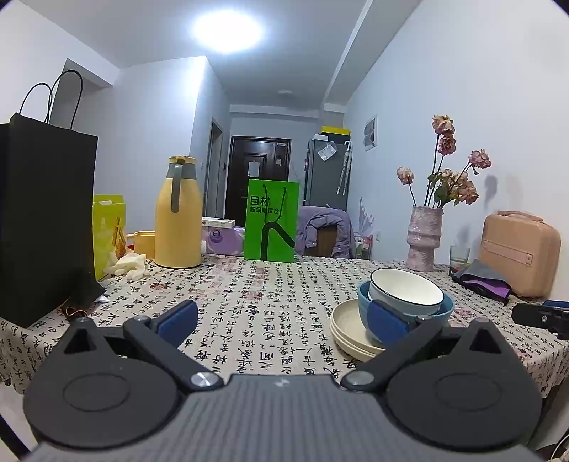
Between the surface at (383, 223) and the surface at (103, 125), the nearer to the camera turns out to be the surface at (383, 223).
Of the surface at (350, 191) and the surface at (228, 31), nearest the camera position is the surface at (228, 31).
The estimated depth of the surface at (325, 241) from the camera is 1.61 meters.
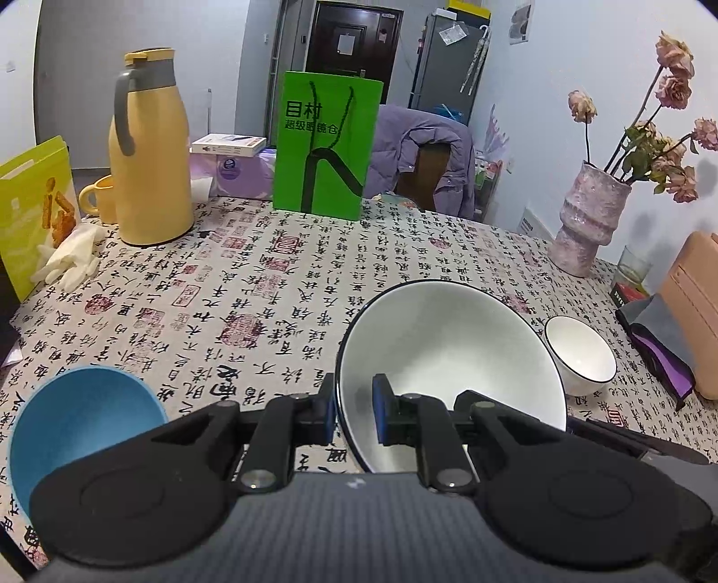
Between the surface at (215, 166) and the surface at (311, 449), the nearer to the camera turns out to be the surface at (311, 449).
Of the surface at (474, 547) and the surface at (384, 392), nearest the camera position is the surface at (474, 547).
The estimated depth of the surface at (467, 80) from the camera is 2.51 meters.
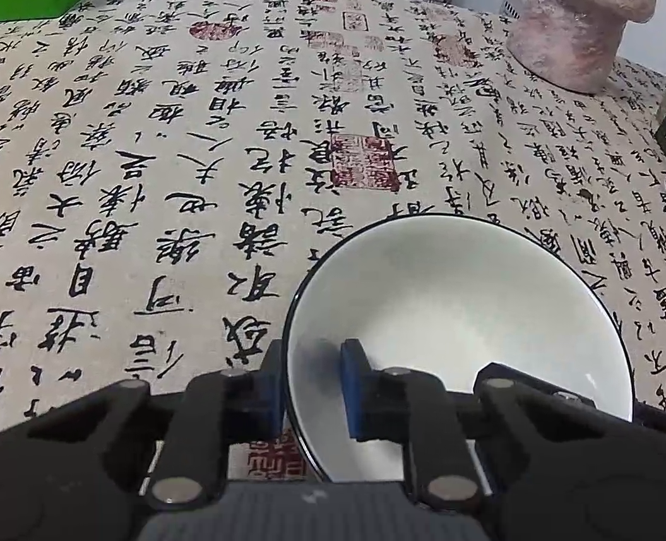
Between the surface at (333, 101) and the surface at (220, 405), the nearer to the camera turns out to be the surface at (220, 405).
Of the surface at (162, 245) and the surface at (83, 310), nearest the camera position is the surface at (83, 310).
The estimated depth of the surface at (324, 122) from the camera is 0.29 meters.
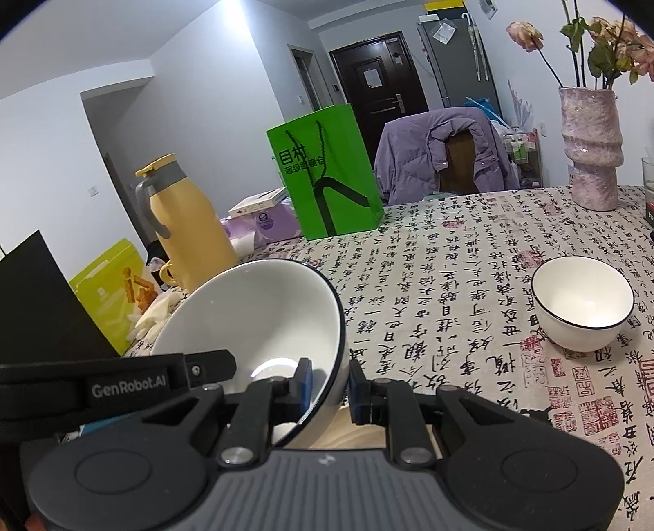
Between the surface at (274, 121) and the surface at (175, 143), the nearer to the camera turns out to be the surface at (274, 121).
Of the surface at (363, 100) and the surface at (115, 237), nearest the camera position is the surface at (115, 237).
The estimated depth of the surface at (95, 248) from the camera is 2.12 meters.
